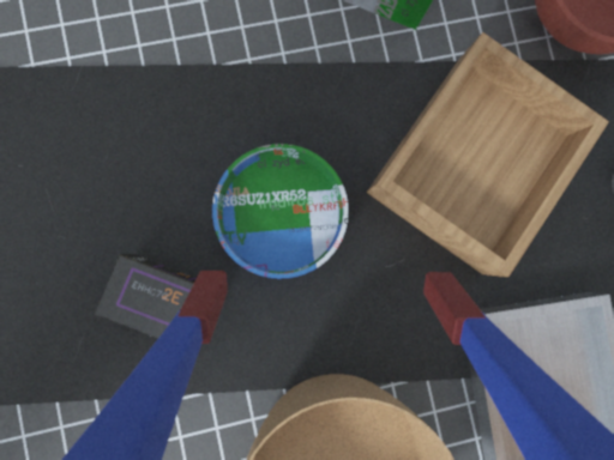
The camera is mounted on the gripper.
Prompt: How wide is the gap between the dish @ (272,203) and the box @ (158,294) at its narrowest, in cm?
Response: 2.1 centimetres

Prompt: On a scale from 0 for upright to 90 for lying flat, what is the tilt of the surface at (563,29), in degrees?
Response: 10°

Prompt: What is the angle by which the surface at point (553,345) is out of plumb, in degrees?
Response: 90°

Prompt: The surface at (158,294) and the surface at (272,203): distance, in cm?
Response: 8.8 centimetres

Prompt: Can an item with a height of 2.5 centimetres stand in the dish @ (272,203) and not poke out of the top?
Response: no

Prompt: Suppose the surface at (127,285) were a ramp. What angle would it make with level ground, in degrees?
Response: 0°

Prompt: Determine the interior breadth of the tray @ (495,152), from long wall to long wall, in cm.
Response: 8.3 centimetres

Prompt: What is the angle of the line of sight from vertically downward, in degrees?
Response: 5°

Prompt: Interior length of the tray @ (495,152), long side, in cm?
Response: 10.3 centimetres

